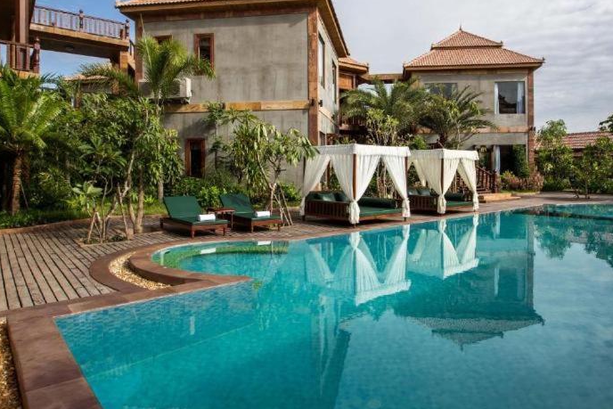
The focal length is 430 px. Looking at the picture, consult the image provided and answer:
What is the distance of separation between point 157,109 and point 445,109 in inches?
588

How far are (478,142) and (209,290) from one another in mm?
21412

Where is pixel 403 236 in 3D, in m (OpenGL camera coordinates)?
(2.71, -0.87, -11.82)

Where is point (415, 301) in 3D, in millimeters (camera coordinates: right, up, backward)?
(1615, -1408, -6297)

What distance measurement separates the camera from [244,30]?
16.7 meters

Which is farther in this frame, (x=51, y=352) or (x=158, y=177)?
(x=158, y=177)

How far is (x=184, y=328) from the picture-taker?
17.3 feet

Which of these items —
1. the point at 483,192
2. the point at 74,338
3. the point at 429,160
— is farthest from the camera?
the point at 483,192

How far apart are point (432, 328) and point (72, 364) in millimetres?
3769

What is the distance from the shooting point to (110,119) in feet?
32.3

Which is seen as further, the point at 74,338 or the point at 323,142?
the point at 323,142

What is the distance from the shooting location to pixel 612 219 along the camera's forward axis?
14.7m

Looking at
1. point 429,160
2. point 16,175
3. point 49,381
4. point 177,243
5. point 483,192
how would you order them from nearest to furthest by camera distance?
point 49,381, point 177,243, point 16,175, point 429,160, point 483,192

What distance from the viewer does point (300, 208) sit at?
1416 cm

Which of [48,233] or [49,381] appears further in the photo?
[48,233]

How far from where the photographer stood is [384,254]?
9612 millimetres

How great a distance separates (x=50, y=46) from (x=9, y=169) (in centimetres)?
1332

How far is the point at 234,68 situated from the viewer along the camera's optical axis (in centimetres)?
1682

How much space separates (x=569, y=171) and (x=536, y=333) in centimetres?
2289

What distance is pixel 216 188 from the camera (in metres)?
15.0

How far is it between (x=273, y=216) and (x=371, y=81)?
17694 mm

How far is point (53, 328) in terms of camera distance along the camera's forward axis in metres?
4.57

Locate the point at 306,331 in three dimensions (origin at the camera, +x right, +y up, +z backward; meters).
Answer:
(0.01, -1.50, -5.25)
